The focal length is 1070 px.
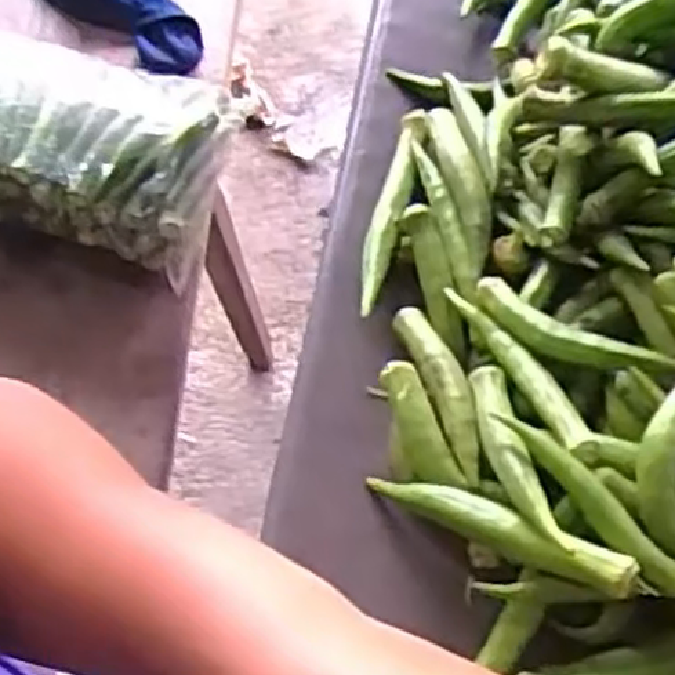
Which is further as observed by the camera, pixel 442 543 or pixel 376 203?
pixel 376 203

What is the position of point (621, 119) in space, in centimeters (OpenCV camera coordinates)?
(14.0, -10.7, 54.1)

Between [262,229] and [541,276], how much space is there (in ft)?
3.258

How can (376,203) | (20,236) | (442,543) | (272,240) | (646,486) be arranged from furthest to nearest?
(272,240), (20,236), (376,203), (442,543), (646,486)

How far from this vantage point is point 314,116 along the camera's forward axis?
1.599m

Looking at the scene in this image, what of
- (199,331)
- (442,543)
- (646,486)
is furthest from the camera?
(199,331)

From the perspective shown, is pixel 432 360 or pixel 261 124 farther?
pixel 261 124

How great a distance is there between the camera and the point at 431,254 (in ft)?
1.901

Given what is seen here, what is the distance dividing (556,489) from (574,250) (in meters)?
0.130

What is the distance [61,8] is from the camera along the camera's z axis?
104.9 cm

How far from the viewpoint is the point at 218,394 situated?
1.390 metres

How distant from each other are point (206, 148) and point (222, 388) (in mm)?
561

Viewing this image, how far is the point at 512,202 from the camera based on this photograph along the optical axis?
0.593 metres

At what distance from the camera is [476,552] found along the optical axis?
510 mm

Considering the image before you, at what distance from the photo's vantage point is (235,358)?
1386mm

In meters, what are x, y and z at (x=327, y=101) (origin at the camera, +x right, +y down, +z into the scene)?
(-0.015, -0.349, 1.612)

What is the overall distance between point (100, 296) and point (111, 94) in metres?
0.172

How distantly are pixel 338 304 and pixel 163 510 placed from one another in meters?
0.255

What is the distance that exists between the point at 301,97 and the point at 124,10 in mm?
614

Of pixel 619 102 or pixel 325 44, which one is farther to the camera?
pixel 325 44

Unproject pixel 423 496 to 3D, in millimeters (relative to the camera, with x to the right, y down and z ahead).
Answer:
(40, 75, 502)

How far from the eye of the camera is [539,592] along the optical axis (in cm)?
47.4

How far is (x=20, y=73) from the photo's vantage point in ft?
3.083
